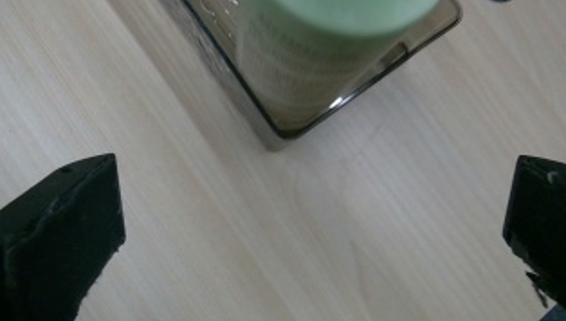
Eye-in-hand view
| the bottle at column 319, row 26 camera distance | 13.1 cm. |
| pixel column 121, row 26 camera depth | 30.5 cm. |
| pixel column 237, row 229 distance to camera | 30.1 cm. |
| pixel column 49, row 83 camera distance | 29.3 cm. |
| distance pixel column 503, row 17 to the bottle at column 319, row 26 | 30.3 cm. |
